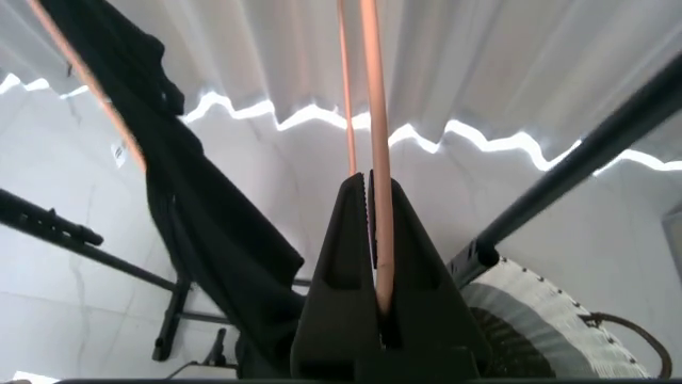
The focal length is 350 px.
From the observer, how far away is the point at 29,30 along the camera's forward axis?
1.136 m

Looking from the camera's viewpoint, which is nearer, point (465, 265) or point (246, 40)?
point (465, 265)

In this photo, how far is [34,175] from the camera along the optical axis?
1289 millimetres

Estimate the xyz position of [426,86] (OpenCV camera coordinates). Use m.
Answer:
(0.276, -0.330, 1.081)

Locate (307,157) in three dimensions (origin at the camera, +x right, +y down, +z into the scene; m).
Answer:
(-0.122, -0.132, 1.318)

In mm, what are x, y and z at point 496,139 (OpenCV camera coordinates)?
(591, -198, 1289)

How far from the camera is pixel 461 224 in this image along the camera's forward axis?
47.46 inches

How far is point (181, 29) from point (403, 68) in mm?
702

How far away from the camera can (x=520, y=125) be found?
46.83 inches

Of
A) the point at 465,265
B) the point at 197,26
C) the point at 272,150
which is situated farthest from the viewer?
the point at 272,150

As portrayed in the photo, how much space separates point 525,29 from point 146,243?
131.9cm

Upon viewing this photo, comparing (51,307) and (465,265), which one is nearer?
(465,265)

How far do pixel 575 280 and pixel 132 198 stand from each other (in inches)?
62.01

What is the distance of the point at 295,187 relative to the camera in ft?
4.184

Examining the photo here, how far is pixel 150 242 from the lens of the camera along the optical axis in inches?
46.69

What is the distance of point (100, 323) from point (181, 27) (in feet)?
3.171

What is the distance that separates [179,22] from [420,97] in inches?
31.09

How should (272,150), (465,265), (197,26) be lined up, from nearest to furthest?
(465,265) < (197,26) < (272,150)

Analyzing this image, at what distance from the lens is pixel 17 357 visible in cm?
102.6

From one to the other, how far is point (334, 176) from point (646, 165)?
116.2 centimetres

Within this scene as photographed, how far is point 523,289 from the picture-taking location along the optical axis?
29.48 inches

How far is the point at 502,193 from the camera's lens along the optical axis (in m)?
1.242

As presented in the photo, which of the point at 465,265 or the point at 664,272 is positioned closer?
the point at 465,265
